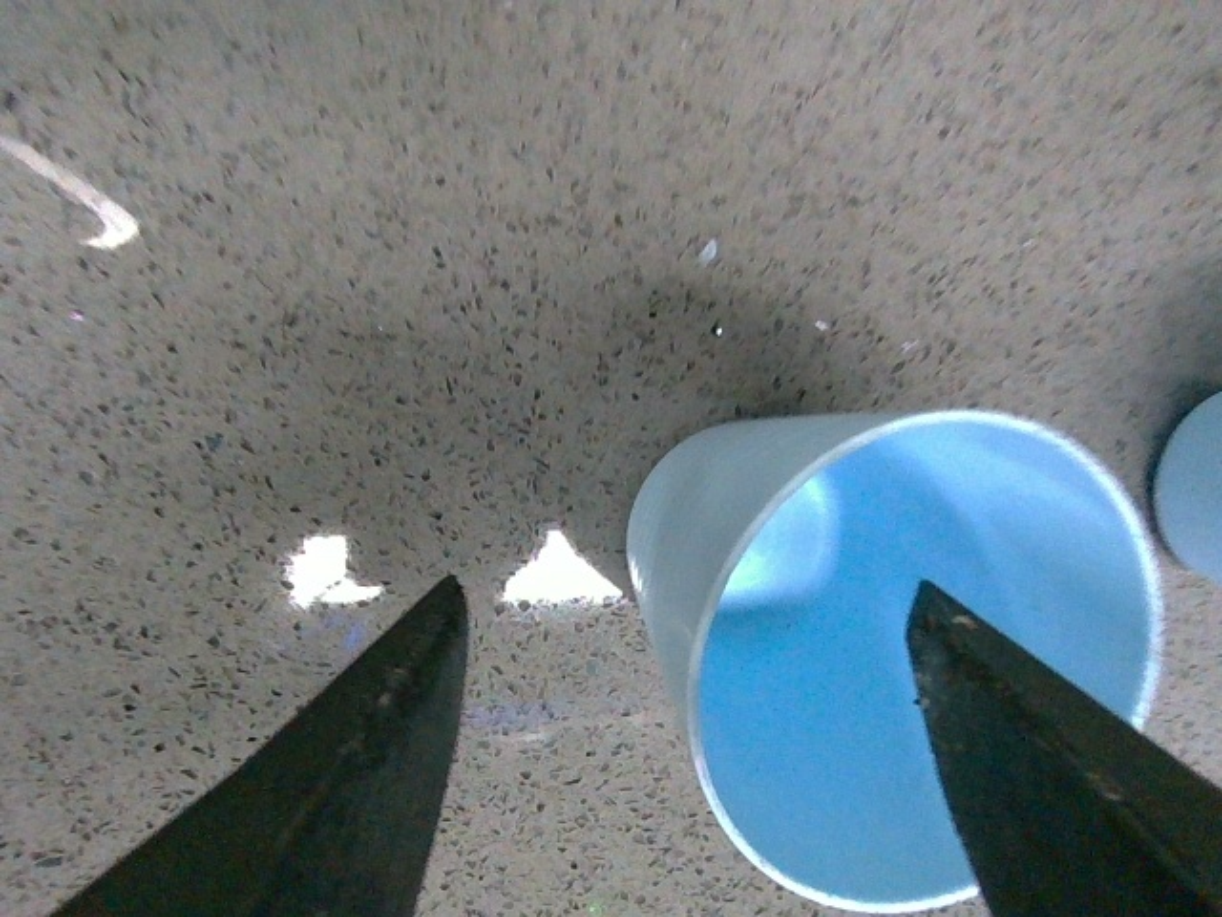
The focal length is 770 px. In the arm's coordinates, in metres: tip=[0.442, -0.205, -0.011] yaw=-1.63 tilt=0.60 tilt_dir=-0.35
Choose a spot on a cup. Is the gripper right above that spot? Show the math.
Cup: pixel (1190, 467)
Where the gripper would land: (682, 606)
Offset right in the picture ≈ 0.162 m
Offset up in the picture ≈ 0.028 m
Picture right, in the arm's axes = (cos(yaw), sin(yaw)) = (cos(-1.63), sin(-1.63)) = (-0.059, -0.998)
Picture up, in the arm's axes = (-sin(yaw), cos(yaw)) = (0.998, -0.059)
Move = offset right × picture right + offset up × picture up = 0.162 × (-0.059, -0.998) + 0.028 × (0.998, -0.059) = (0.018, -0.163) m
New position = tip + move = (0.442, -0.205) + (0.018, -0.163) = (0.460, -0.368) m
Distance to move = √(0.018² + (-0.163)²) = 0.164 m
Lined up (within 0.02 m)? 0.164 ≥ 0.02, so no
